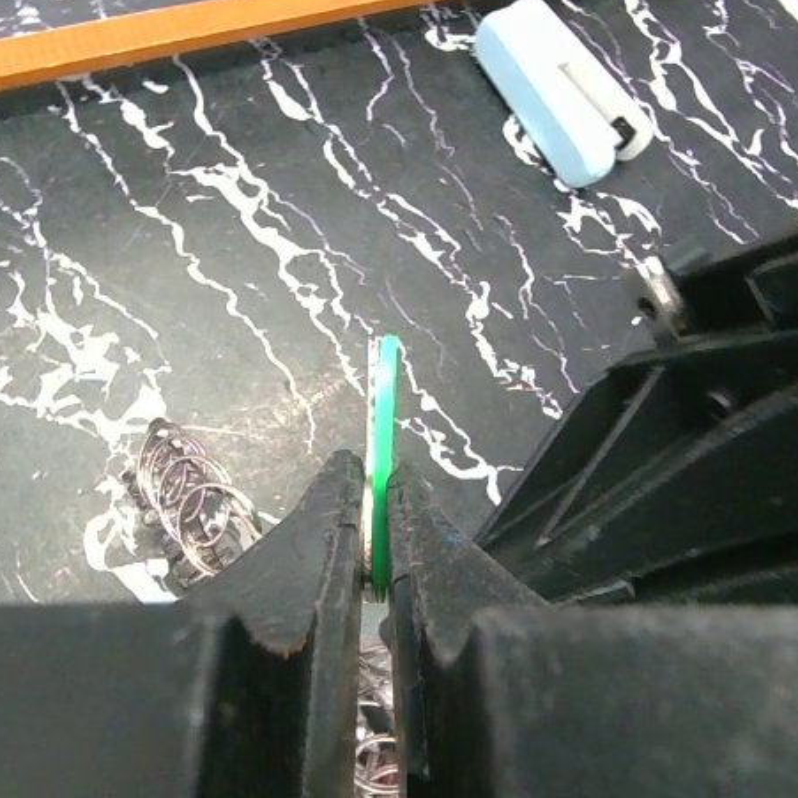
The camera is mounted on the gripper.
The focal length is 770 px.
Query: Quick check: width of the pale white-blue clip at (590, 130)?
Result: approx. 5.0 cm
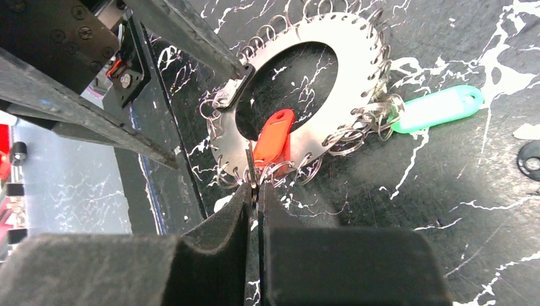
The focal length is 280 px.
Query: Quick check: width of the green tag at (443, 106)?
Result: approx. 1.9 cm
